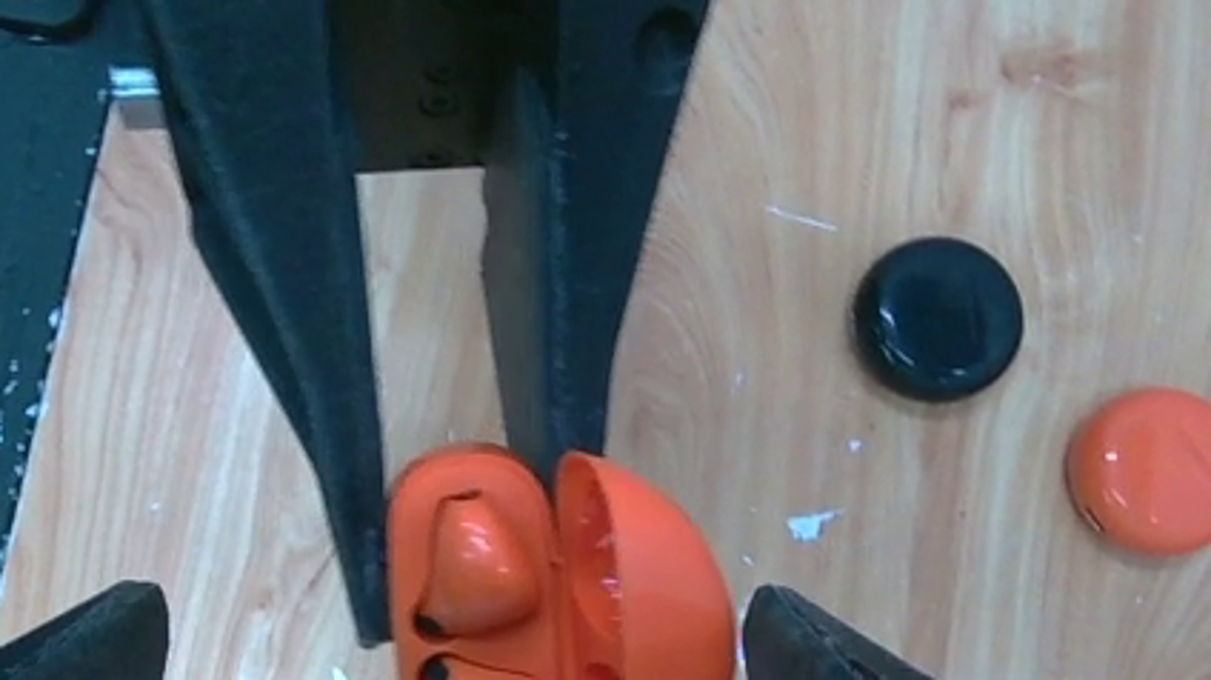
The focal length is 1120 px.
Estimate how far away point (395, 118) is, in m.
0.170
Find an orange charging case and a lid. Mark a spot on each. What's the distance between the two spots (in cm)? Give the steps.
Orange charging case: at (575, 618), depth ≈ 13.9 cm
Lid: at (1158, 464), depth ≈ 31.4 cm
Gap across the image ≈ 17.9 cm
Depth gap = 31.4 - 13.9 = 17.5 cm
Distance = √(gap across the image² + depth gap²) = √(17.9² + 17.5²) = 25.0 cm
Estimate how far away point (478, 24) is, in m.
0.152
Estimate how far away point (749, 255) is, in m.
0.337
